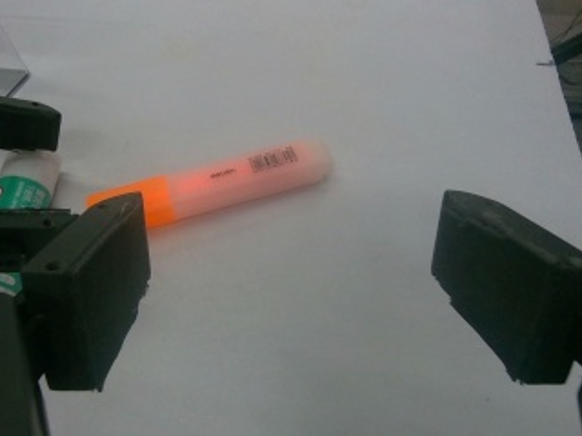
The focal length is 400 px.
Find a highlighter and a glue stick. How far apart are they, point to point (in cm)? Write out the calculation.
Highlighter: at (279, 168), depth ≈ 19.2 cm
Glue stick: at (24, 186), depth ≈ 18.8 cm
Difference across the image ≈ 12.2 cm
Depth difference = 19.2 - 18.8 = 0.4 cm
Total distance = √(difference across the image² + depth difference²) = √(12.2² + 0.4²) = 12.2 cm
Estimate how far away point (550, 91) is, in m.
0.23
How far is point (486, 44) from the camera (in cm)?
26.2
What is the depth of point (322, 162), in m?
0.20
